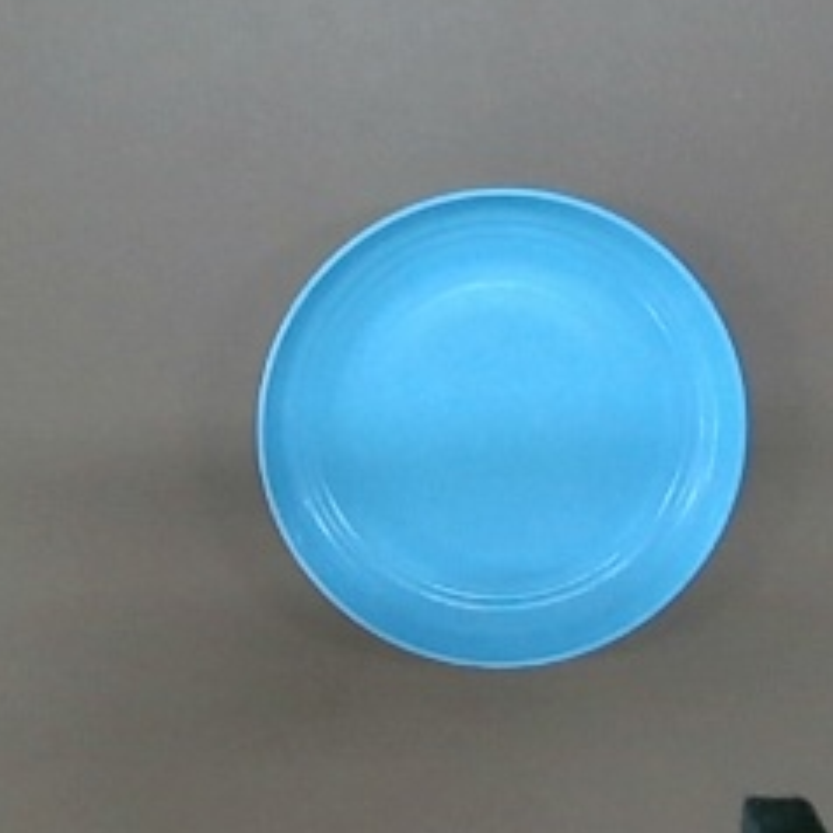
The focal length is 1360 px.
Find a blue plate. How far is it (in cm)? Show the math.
Location: (502, 407)
Endpoints: (260, 428), (743, 428)
Span in pixels = 743 − 260 = 483 px
Real span ≈ 19.5 cm
Distance = focal length × real span / span in pixels = 1360 × 19.5 / 483 = 54.9 cm
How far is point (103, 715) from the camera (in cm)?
59.0
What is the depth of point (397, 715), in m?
0.589
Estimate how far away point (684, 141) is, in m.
0.558
